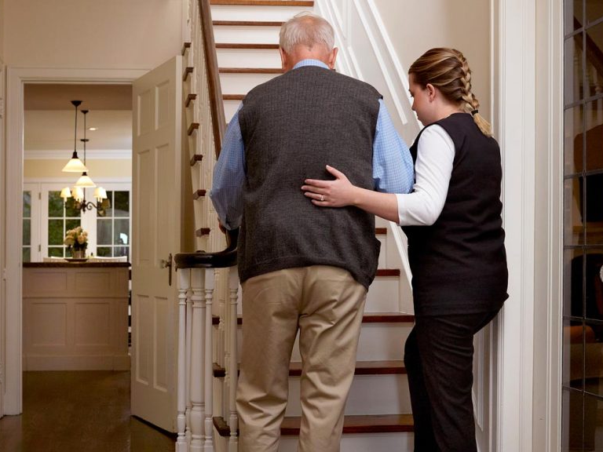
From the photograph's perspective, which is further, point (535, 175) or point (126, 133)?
point (126, 133)

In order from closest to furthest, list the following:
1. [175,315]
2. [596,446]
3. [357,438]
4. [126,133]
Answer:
[596,446] < [357,438] < [175,315] < [126,133]

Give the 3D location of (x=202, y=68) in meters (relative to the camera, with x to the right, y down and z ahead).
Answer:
(-0.53, -0.84, 4.03)

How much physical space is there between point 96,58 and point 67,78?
25 cm

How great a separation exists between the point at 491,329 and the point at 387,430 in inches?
23.8

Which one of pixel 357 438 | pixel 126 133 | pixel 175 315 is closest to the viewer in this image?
pixel 357 438

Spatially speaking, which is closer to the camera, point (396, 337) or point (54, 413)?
point (396, 337)

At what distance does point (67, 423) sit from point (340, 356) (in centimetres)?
344

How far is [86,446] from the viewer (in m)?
4.26

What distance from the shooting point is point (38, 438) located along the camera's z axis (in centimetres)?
445

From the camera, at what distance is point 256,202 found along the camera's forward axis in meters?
1.94

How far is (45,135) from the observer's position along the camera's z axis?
1168 cm

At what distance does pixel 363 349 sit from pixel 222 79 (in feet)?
6.75

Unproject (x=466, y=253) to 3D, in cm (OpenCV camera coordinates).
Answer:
(43, 7, 198)

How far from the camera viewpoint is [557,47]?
7.25 ft

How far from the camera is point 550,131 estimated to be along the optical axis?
221 centimetres

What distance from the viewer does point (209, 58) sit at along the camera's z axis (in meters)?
3.31

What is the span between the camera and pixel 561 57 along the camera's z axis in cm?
219

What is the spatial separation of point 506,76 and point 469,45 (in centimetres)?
36

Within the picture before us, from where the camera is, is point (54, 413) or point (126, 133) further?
point (126, 133)

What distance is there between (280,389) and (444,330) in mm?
454

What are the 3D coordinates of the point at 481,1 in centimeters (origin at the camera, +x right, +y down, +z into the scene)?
(57, -71, 243)

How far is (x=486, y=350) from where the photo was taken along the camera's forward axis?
2.32 metres
